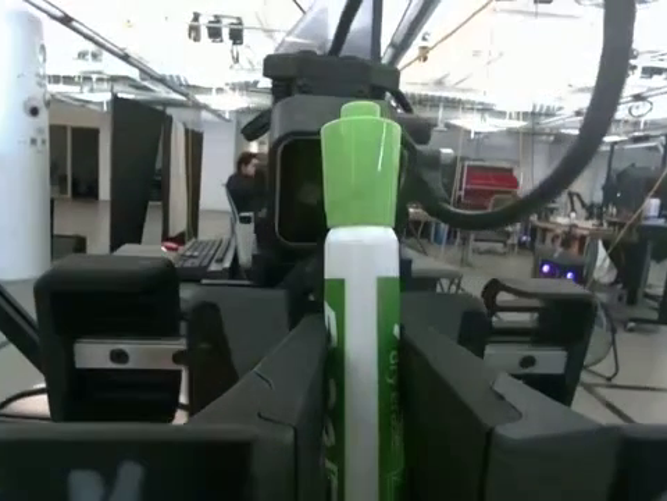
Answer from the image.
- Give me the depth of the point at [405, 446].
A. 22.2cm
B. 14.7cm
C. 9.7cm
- C
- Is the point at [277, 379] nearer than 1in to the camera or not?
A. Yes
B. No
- B
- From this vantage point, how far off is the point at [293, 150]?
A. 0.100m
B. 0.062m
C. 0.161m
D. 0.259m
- C
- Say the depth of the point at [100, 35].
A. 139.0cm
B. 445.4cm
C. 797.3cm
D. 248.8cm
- B
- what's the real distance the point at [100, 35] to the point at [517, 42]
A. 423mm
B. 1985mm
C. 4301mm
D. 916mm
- C
